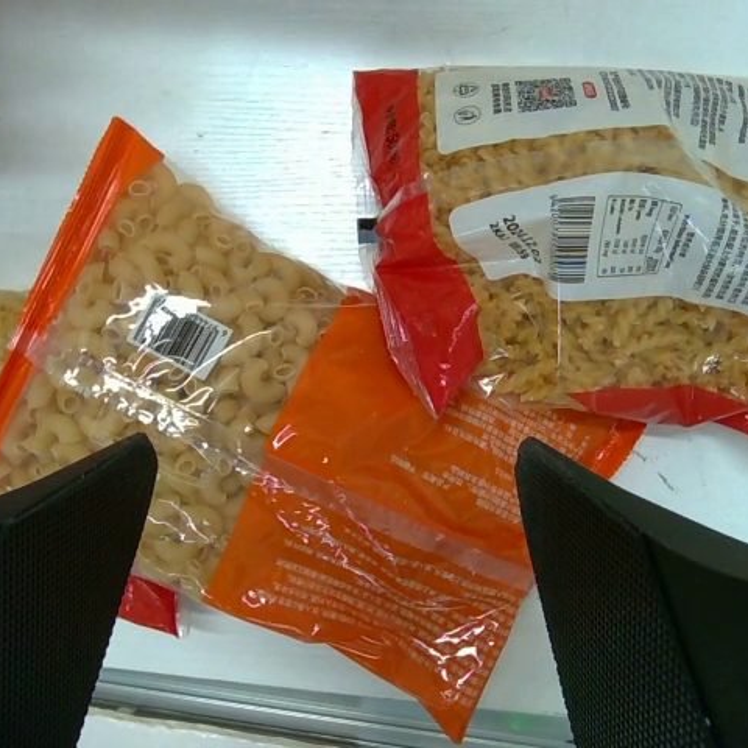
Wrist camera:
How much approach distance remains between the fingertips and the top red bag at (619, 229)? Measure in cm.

10.4 centimetres

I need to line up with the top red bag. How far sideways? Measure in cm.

10.2 centimetres to the right

